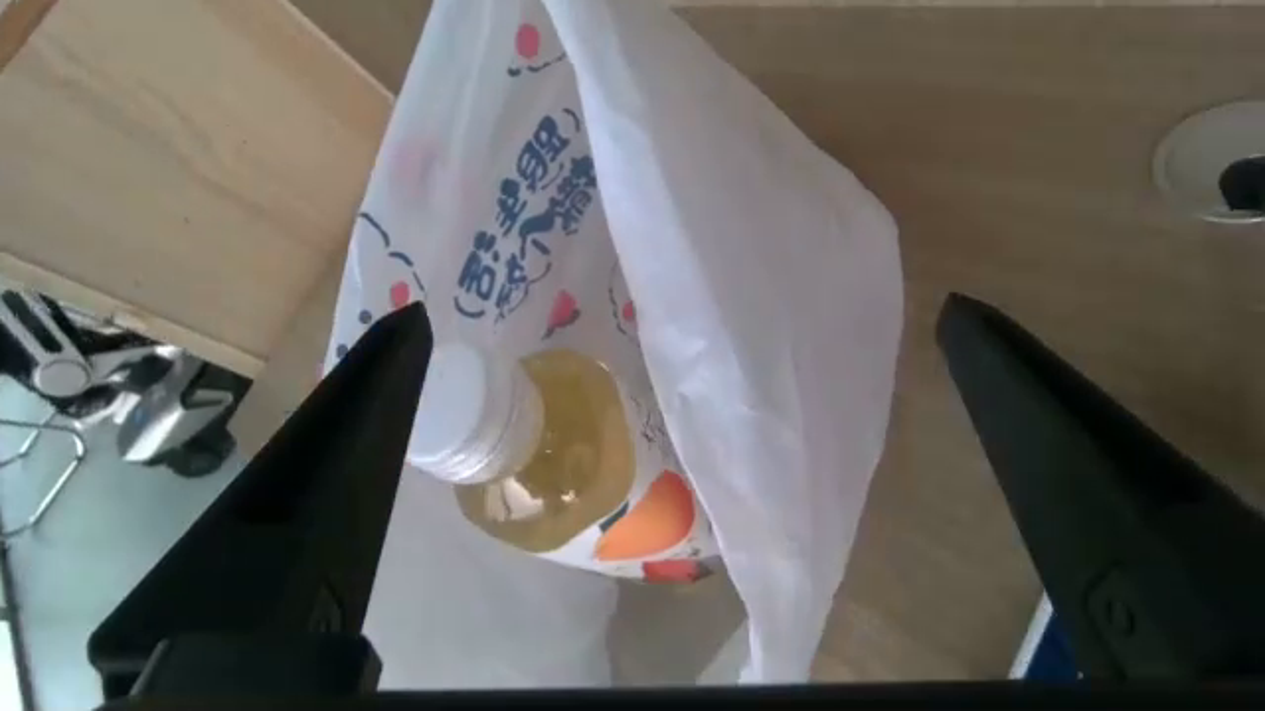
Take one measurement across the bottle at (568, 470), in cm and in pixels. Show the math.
Physical size ≈ 6.5 cm
Endpoints: (546, 556), (597, 363)
Size in the image = √((597 − 546)² + (556 − 363)²) = 200 px
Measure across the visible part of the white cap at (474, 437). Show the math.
Physical size ≈ 3.7 cm
Endpoints: (463, 483), (495, 359)
Size in the image = √((495 − 463)² + (483 − 359)²) = 128 px
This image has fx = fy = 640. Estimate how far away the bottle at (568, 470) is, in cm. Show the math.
Distance = focal length × physical size / size in the image = 640 × 6.5 / 200 = 20.8 cm
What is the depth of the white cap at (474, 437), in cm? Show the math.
Distance = focal length × physical size / size in the image = 640 × 3.7 / 128 = 18.5 cm
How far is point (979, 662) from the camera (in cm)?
23.8
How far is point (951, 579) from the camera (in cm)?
25.5
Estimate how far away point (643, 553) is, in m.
0.232
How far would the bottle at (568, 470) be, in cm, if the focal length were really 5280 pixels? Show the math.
Distance = focal length × physical size / size in the image = 5280 × 6.5 / 200 = 171.6 cm
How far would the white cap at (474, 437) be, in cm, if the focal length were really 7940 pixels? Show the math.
Distance = focal length × physical size / size in the image = 7940 × 3.7 / 128 = 229.5 cm
